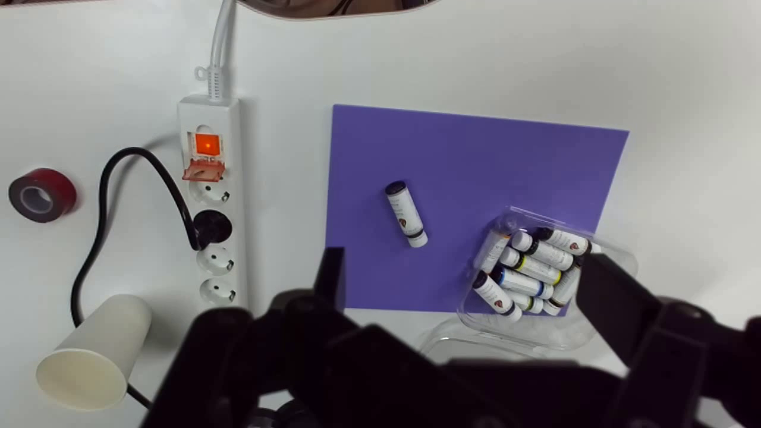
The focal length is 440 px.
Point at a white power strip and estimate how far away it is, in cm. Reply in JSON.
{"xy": [214, 203], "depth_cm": 45.3}
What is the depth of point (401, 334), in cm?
59.6
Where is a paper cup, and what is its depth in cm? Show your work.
Position in the image: (98, 351)
Edge pixels: (76, 328), (127, 382)
Size in pixels = sqrt((127 - 76)**2 + (382 - 328)**2) = 74 px
Real size ~ 8.5 cm
Depth = focal length * real size / size in pixels = 440 * 8.5 / 74 = 50.5 cm
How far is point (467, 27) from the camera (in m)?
0.427
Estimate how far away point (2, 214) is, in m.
0.485
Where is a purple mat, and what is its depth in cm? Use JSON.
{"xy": [452, 155], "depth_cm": 48.3}
